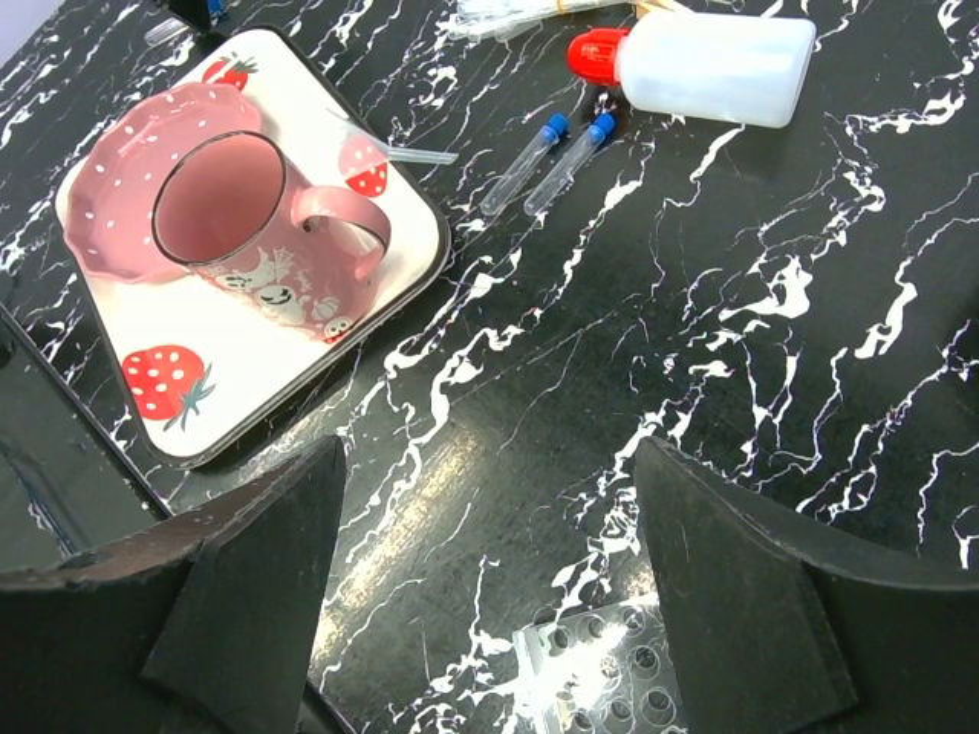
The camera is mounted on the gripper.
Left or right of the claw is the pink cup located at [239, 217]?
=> left
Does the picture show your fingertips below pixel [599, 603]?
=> no
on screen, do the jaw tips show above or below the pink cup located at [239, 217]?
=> below
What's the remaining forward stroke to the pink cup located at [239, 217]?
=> 0.244 m
